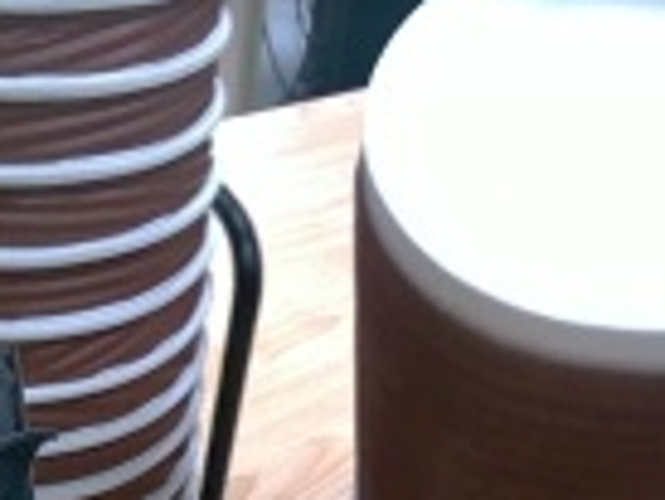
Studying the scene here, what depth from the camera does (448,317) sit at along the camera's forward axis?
0.403ft

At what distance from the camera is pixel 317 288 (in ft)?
1.545

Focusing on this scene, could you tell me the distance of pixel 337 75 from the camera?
1.717 metres

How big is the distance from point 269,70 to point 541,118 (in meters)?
1.974

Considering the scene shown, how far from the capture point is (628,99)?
0.443 feet

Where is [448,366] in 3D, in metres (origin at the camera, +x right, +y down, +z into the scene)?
(0.014, 0.014, 0.128)

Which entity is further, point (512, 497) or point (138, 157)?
point (138, 157)

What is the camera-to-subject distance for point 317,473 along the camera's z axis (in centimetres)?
36.1

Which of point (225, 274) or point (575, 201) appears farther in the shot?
point (225, 274)

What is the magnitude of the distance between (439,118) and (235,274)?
0.396 ft

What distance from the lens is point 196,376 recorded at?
0.796 ft

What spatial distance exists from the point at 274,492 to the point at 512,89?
240 mm

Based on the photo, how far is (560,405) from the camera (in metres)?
0.122

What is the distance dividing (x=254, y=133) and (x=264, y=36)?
1.471 metres

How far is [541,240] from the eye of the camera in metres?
0.122

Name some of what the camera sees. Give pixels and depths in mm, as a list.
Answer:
- cup [618, 332]: 113 mm

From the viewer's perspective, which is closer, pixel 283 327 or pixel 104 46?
pixel 104 46

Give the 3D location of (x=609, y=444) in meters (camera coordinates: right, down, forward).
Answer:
(0.033, 0.023, 0.124)
